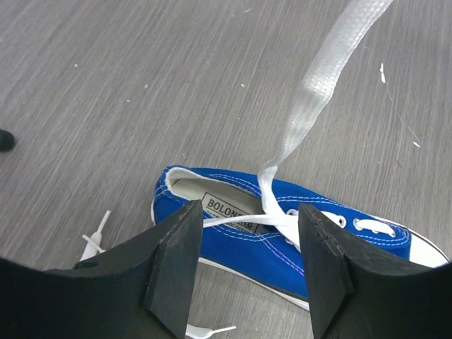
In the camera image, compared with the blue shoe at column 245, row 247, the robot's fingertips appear higher.
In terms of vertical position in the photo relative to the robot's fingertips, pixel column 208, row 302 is further down.
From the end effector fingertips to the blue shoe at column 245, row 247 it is 3 in.
